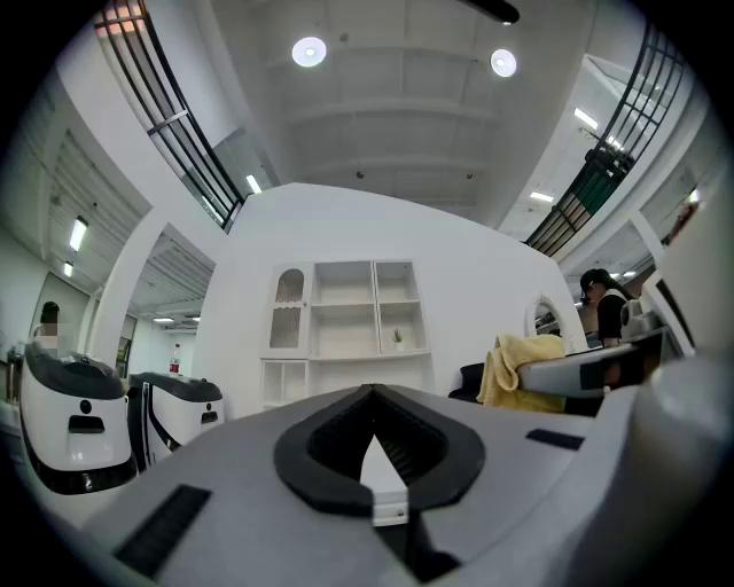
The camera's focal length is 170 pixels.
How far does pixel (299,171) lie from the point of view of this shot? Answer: ~336.2 cm
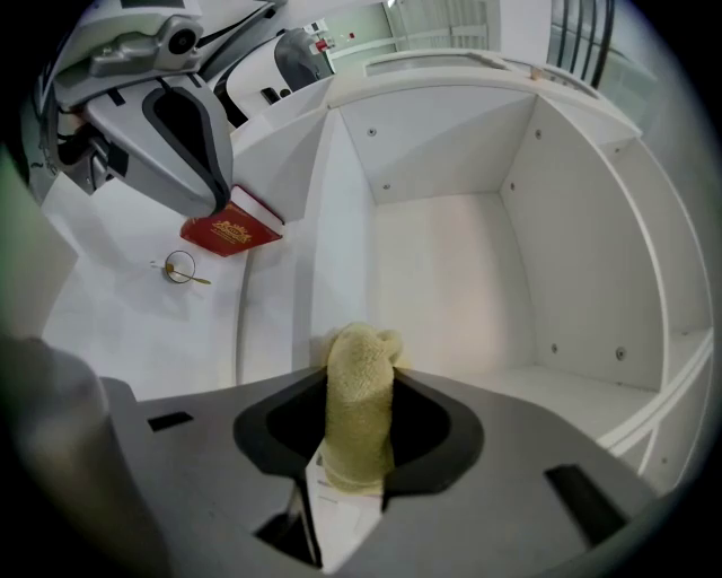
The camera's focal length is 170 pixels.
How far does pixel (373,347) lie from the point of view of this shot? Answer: ~8.1 cm
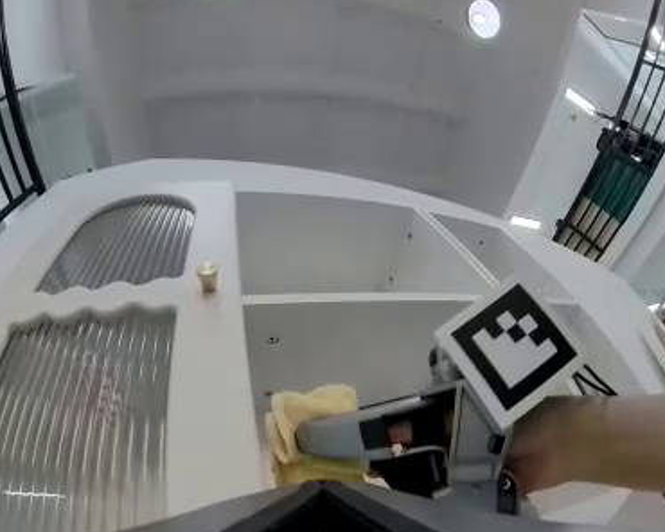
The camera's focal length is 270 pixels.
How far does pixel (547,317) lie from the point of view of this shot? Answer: ~12.6 cm
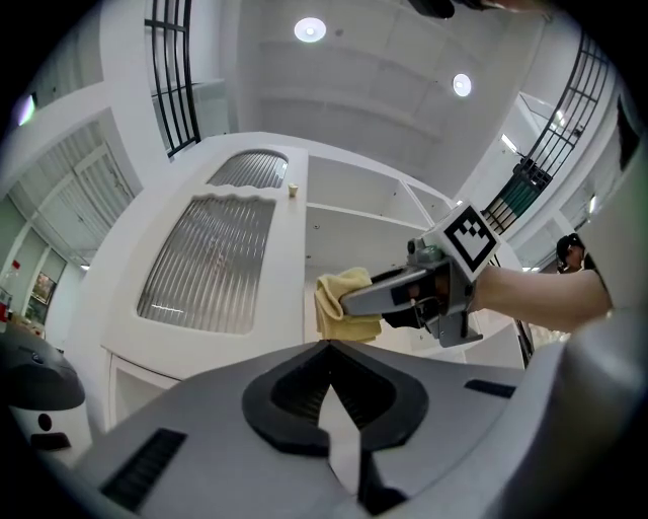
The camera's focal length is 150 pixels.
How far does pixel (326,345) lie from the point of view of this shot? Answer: ~9.9 cm
